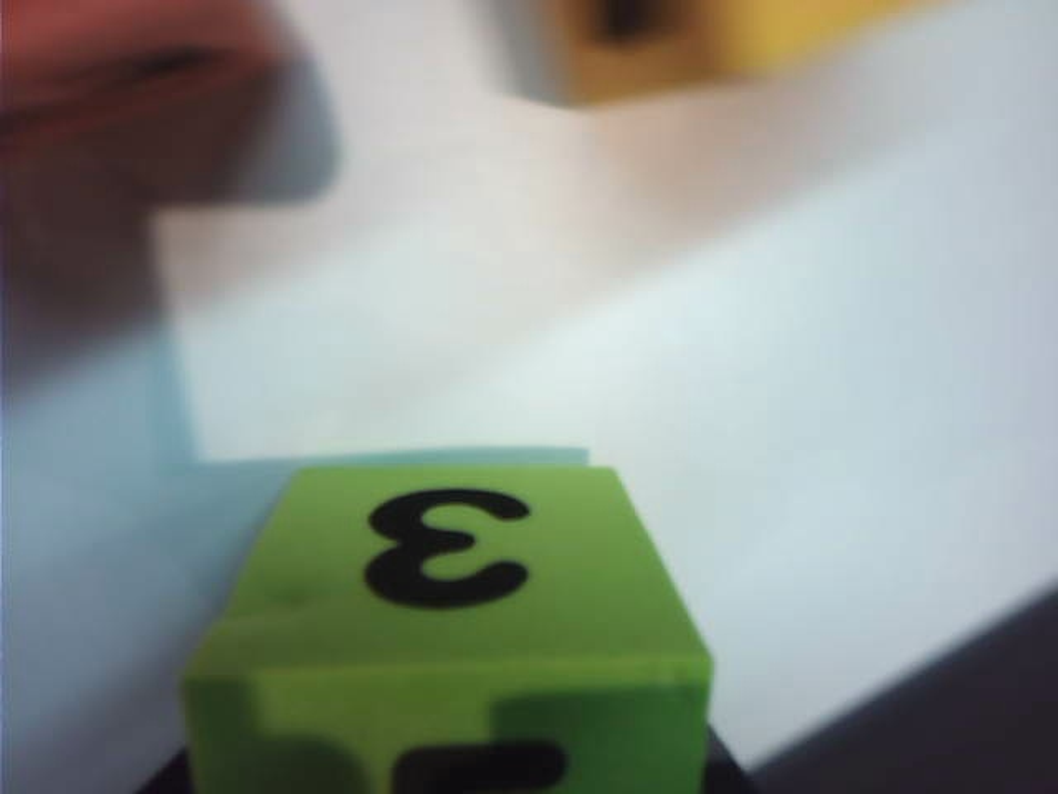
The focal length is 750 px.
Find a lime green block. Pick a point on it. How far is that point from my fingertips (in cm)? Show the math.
Where the fingertips would meet: pixel (469, 699), depth ≈ 9.5 cm
Lime green block: pixel (438, 629), depth ≈ 7.6 cm
Ahead = object depth − fingertip depth = 7.6 − 9.5 = -1.9 cm
Right of the fingertips ≈ -0.1 cm
Down from the fingertips ≈ -1.5 cm
Straight-line distance = √(ahead² + right² + down²) = √((-1.9)² + (-0.1)² + (-1.5)²) = 2.4 cm
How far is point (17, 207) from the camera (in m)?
0.096
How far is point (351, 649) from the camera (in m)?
0.072
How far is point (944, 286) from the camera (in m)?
0.135
